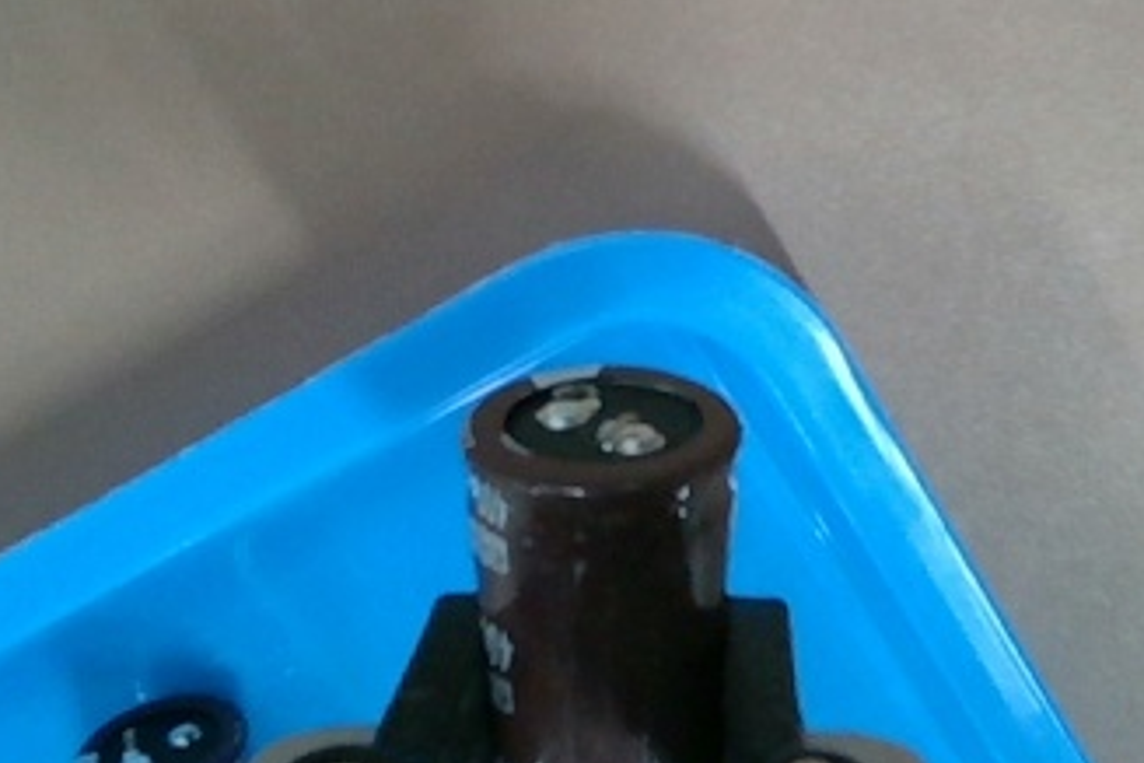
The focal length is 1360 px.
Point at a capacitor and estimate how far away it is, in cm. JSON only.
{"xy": [599, 705], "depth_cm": 14.2}
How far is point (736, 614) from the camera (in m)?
0.15
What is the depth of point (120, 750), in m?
0.24
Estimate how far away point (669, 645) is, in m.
0.14
